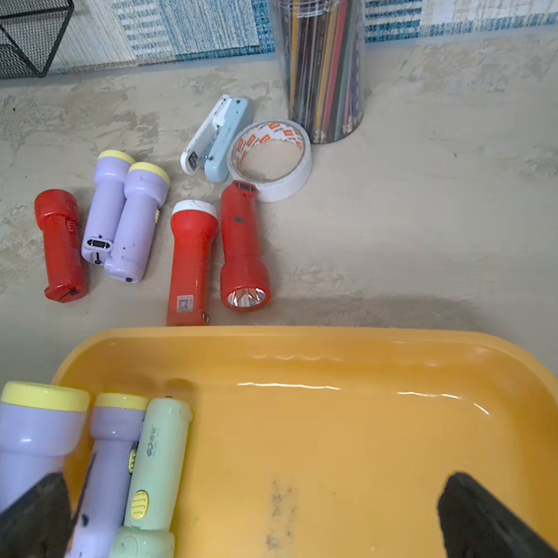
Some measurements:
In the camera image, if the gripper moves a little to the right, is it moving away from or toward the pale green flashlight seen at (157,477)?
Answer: Away from
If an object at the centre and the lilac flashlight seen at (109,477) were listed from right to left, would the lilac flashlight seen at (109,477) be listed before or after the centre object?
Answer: After
